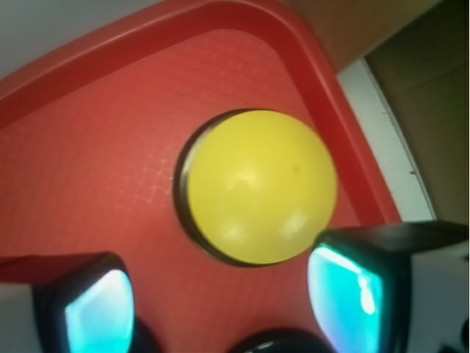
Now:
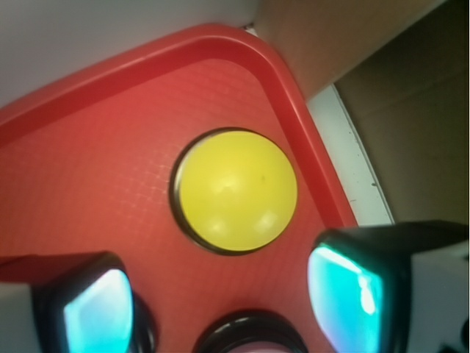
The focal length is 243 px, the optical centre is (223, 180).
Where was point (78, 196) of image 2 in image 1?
[63, 201]
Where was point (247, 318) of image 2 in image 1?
[272, 343]
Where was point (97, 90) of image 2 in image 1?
[80, 69]
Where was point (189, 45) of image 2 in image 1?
[191, 11]
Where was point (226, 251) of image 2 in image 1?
[246, 264]
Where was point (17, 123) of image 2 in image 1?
out of view
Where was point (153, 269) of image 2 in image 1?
[157, 286]
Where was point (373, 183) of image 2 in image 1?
[411, 171]
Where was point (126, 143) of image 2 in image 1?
[119, 134]
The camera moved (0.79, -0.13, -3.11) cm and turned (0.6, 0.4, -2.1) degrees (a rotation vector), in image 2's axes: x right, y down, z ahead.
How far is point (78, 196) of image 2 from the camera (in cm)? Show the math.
Match in image 1: (63, 201)
Lens distortion: too large to triangulate
Depth ≈ 15.9 cm
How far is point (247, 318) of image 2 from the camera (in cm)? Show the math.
Match in image 1: (272, 343)
Lens distortion: too large to triangulate
Depth ≈ 16.2 cm
